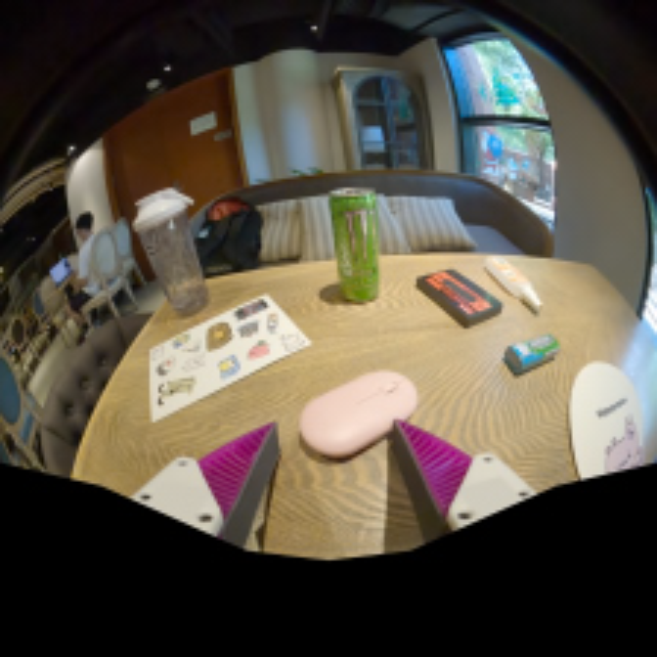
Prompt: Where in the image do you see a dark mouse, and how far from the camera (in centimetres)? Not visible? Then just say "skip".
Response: skip

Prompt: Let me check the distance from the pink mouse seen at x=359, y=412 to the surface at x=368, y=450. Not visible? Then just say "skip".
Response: My estimate is 3.3 cm.

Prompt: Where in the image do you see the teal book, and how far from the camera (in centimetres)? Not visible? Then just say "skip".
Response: skip

